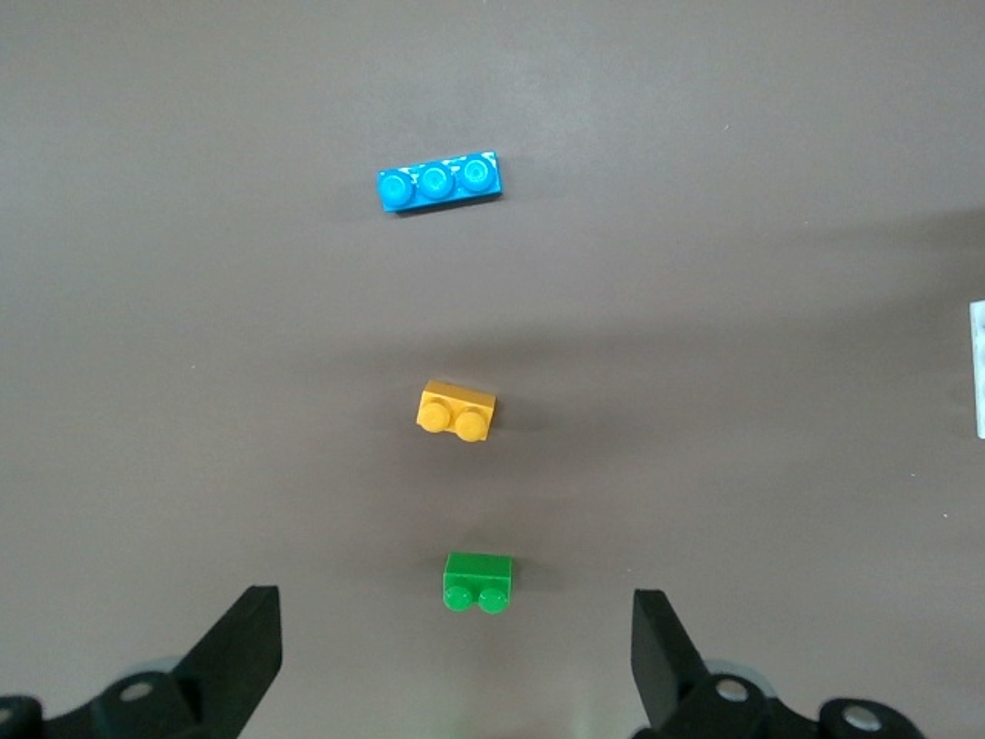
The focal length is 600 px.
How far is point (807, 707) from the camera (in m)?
0.618
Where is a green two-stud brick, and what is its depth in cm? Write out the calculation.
Location: (477, 581)
Edge pixels: (443, 581), (511, 584)
Size in pixels = √((511 - 443)² + (584 - 581)²) = 68 px
Real size ≈ 6.3 cm
Depth = focal length × real size / size in pixels = 600 × 6.3 / 68 = 55.6 cm
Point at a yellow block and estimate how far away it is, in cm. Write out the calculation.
Location: (457, 411)
Edge pixels: (419, 402), (492, 421)
Size in pixels = √((492 - 419)² + (421 - 402)²) = 75 px
Real size ≈ 6.4 cm
Depth = focal length × real size / size in pixels = 600 × 6.4 / 75 = 51.2 cm
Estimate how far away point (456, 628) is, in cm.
60.9
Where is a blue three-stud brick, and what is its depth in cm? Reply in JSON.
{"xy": [439, 183], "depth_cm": 45.1}
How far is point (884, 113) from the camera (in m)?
0.470
